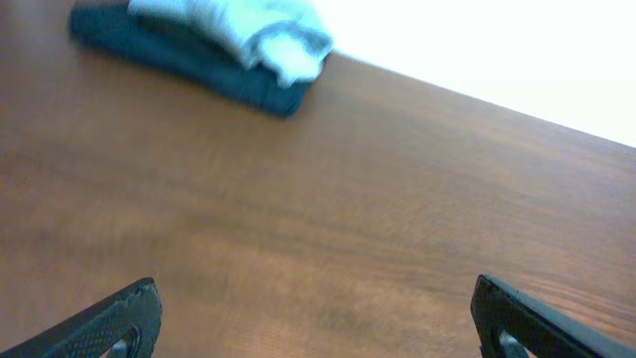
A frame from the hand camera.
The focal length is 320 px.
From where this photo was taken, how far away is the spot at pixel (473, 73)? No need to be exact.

55 centimeters

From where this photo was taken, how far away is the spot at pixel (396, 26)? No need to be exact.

52 centimeters

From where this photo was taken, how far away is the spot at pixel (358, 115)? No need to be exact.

41 centimeters

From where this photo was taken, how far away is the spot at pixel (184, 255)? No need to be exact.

22 centimeters

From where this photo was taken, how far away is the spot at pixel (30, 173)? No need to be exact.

23 centimeters

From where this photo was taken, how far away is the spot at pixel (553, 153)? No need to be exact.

49 centimeters

